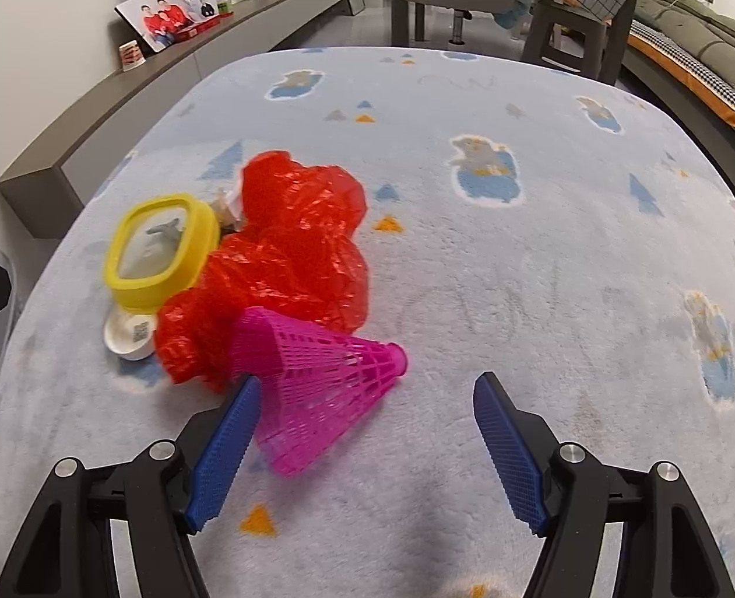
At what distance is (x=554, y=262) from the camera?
19.4 cm

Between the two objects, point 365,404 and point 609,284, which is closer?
point 365,404

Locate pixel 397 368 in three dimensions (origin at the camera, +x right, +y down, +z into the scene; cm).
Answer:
(1.3, 3.0, 15.3)

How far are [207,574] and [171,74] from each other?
0.992 metres

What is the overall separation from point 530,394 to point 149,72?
38.92 inches

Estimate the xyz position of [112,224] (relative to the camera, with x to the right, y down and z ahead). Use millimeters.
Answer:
(-203, -59, 228)

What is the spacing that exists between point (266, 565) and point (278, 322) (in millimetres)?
102

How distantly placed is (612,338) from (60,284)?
370mm

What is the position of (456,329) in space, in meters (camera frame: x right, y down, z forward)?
(0.044, 0.015, 0.172)

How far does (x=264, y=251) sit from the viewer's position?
0.132 meters

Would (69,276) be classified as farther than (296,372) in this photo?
Yes

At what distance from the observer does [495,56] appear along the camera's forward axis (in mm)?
1640

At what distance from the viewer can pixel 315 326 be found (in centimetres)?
12.7

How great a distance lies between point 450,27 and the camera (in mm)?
1944

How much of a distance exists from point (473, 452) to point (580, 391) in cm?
6.3

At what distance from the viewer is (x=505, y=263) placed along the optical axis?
19.4 cm

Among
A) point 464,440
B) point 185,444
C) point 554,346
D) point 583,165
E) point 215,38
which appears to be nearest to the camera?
point 185,444

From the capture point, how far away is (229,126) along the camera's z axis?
29.4 cm

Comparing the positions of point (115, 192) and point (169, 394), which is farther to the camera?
point (115, 192)

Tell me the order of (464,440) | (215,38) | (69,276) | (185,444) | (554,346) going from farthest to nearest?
(215,38) > (69,276) > (554,346) > (464,440) > (185,444)

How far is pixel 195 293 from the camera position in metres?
0.130

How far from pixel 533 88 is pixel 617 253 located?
262 mm

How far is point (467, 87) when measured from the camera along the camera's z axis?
1.076 feet
